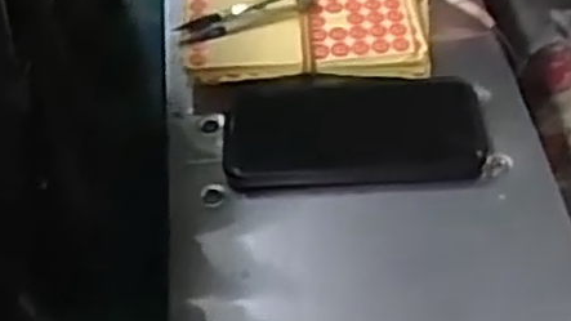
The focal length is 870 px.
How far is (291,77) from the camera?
2.019 ft

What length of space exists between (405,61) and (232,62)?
0.401 ft

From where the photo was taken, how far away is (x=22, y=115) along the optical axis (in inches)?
12.07

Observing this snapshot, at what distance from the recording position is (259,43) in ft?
2.035

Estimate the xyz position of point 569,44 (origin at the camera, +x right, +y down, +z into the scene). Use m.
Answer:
(0.425, -0.174, 1.307)

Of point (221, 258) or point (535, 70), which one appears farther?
point (535, 70)

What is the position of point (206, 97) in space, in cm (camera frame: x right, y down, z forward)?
(-5.5, -4.4, 61.3)

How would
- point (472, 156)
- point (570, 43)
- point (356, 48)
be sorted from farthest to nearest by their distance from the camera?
point (570, 43) > point (356, 48) > point (472, 156)

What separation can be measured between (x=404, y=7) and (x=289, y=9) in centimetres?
8.6

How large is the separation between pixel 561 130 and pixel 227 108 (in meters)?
0.892

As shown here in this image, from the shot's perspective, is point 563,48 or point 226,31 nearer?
point 226,31

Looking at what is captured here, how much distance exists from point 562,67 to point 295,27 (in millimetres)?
816

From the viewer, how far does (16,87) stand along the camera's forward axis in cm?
30.1

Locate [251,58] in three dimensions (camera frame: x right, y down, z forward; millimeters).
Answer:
(-24, -72, 613)

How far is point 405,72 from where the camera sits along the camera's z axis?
617 millimetres

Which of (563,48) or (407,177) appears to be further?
(563,48)

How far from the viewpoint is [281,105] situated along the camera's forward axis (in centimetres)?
60.7

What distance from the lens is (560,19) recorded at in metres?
1.304

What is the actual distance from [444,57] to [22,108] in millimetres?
401

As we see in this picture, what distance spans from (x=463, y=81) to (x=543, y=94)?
798 millimetres

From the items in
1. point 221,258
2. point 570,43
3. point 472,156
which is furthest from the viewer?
point 570,43

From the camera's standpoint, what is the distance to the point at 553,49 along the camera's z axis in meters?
1.315

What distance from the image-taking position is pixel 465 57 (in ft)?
2.114
